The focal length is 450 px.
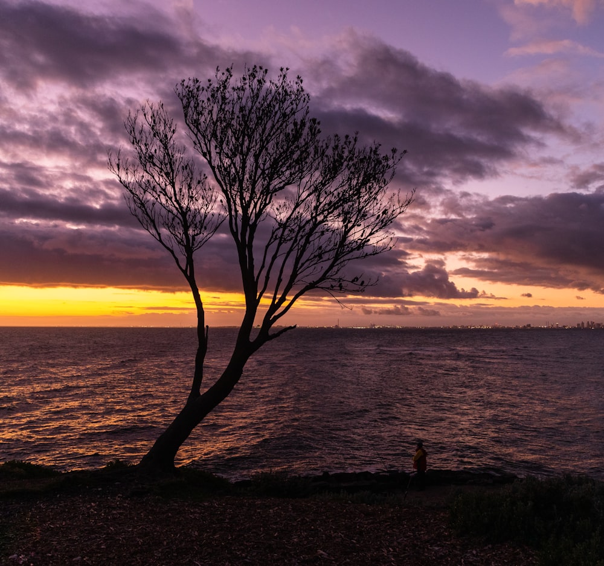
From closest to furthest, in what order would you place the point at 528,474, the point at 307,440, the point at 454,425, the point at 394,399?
the point at 528,474, the point at 307,440, the point at 454,425, the point at 394,399

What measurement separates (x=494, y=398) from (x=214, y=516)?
161ft

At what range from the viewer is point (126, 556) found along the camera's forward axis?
980cm

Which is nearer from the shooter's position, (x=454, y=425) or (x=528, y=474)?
(x=528, y=474)

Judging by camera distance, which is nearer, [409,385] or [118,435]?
[118,435]

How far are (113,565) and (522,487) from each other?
35.3 feet

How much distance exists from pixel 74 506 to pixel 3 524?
72.1 inches

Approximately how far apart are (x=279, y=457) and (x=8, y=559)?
20499mm

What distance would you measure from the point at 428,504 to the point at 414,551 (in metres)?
4.93

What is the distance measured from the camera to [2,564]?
30.6 feet

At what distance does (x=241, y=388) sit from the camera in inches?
2383

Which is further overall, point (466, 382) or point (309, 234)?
point (466, 382)

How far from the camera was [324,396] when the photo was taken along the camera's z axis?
5434 centimetres

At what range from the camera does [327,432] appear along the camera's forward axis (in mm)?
35562

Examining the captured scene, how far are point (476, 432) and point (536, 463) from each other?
26.6 ft

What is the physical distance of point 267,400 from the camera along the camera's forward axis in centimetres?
5122

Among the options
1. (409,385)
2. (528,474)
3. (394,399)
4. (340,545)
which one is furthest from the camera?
(409,385)

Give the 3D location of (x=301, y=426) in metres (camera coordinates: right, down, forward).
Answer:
(-0.08, 11.95, 37.81)

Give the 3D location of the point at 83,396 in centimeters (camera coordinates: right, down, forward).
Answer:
(-2613, 1359, 5419)

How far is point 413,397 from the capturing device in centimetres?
5388

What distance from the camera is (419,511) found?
545 inches

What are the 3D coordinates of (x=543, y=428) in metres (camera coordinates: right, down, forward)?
(20.31, 12.25, 38.12)

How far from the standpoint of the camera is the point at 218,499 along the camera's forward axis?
571 inches
